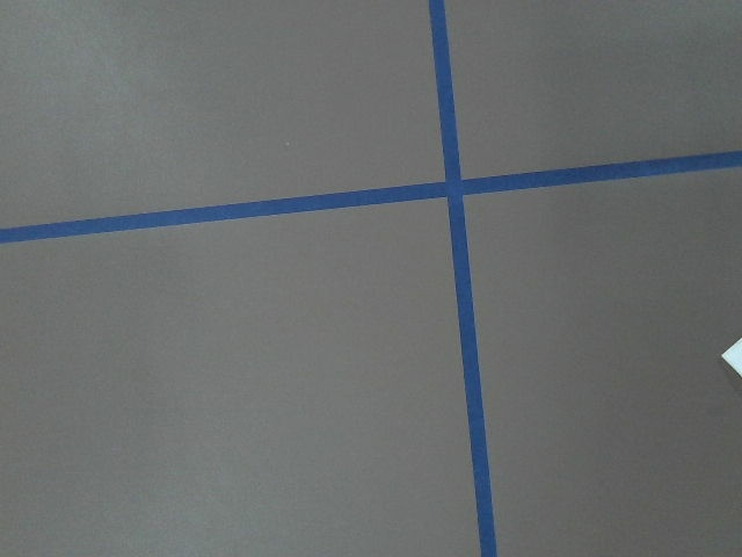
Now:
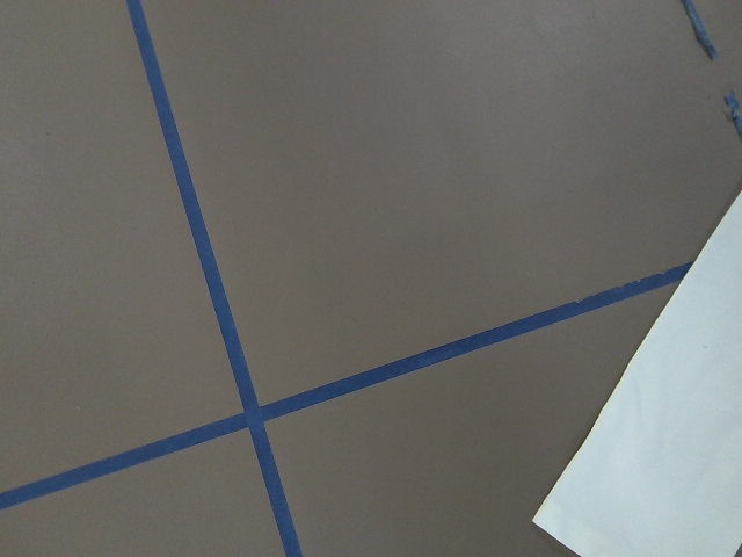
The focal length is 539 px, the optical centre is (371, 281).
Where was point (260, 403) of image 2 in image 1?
[463, 177]
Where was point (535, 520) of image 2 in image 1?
[724, 355]
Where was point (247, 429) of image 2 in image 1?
[445, 198]
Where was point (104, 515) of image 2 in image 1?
[297, 248]
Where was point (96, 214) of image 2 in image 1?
out of view
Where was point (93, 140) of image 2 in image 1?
out of view
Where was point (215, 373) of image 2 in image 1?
[424, 137]
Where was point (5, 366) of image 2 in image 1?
[228, 90]
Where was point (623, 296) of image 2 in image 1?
out of view
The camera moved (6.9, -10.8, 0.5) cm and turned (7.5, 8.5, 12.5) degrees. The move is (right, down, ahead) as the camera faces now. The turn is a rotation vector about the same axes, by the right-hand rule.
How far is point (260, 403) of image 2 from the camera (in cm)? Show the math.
Match in image 1: (463, 177)
Lens distortion: small
Without the rotation = (463, 177) rotated by (-7.5, -8.5, -12.5) degrees = (365, 241)
Shift in y = 241 - 403 = -162 px
Pixels from centre = 241 - 281 = -40 px
Depth = (focal length × move down - pixels from centre × move ahead) / shift = (539 × (-10.8) - (-40) × 0.5) / (-162) = (-5821.2 - (-20)) / (-162) = -5801.2 / (-162) = 35.8 cm
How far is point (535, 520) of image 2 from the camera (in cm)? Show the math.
Match in image 1: (724, 355)
Lens distortion: small
Without the rotation = (724, 355) rotated by (-7.5, -8.5, -12.5) degrees = (639, 353)
Shift in y = 353 - 520 = -167 px
Pixels from centre = 353 - 281 = 72 px
Depth = (focal length × move down - pixels from centre × move ahead) / shift = (539 × (-10.8) - 72 × 0.5) / (-167) = (-5821.2 - 36) / (-167) = -5857.2 / (-167) = 35.1 cm
